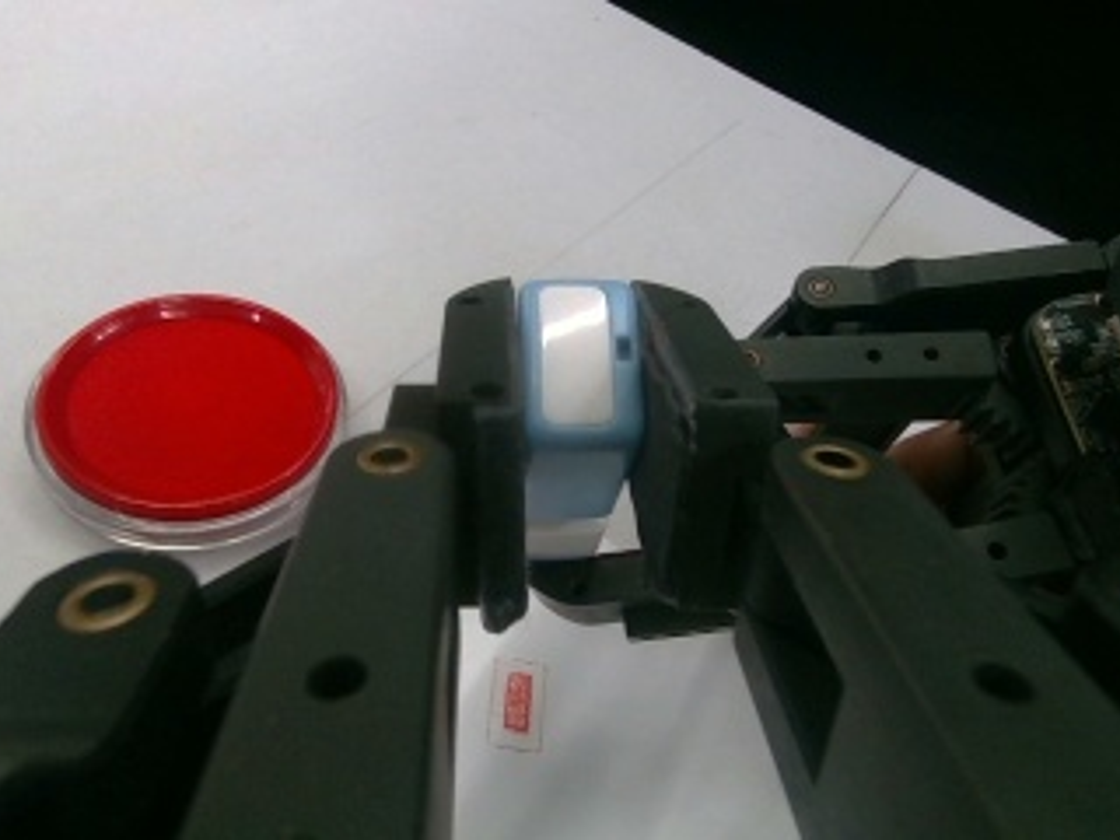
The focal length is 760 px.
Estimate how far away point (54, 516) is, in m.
0.187
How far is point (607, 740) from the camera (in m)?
0.186
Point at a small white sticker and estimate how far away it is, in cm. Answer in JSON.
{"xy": [516, 715], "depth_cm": 18.4}
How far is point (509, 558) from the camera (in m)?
0.088
